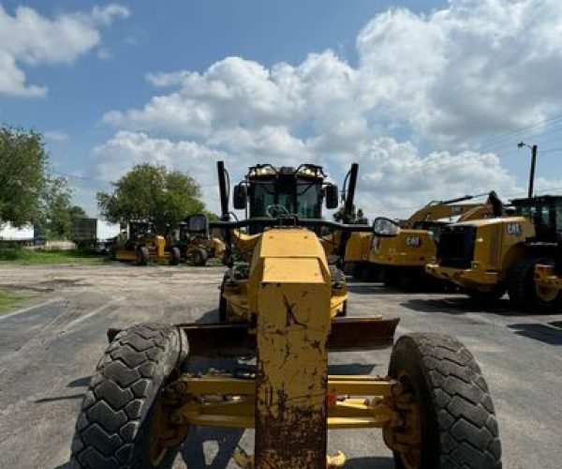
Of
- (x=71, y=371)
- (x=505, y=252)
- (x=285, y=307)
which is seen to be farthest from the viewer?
(x=505, y=252)

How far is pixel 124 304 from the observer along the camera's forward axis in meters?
14.6

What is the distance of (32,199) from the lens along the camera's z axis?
42.5 m

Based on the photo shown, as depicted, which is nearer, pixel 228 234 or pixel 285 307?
pixel 285 307

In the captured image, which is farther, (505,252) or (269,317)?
(505,252)

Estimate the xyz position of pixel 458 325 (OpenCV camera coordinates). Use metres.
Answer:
(3.31, 1.70, 11.64)

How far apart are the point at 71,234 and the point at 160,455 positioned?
7043cm

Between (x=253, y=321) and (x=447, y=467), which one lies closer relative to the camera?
(x=447, y=467)

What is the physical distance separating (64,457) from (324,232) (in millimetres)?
4559

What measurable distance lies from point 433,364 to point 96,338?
7.20m

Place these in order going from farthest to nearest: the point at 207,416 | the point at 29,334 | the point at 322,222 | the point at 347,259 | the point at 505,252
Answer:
the point at 347,259, the point at 505,252, the point at 29,334, the point at 322,222, the point at 207,416

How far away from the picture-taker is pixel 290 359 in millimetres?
3018

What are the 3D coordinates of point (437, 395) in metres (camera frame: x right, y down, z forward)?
(0.85, 0.88, 3.40)

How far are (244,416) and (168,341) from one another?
0.65 meters

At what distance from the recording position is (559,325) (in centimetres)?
1191

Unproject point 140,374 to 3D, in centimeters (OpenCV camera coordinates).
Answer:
(-76, 76, 341)

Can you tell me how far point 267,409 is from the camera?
3.00 meters

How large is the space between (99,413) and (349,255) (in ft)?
69.4

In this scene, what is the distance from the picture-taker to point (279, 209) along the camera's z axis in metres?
7.57

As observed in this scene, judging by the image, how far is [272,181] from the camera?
840 centimetres

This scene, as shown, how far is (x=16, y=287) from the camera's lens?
18797 millimetres

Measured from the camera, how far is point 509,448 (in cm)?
485

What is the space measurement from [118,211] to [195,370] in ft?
177
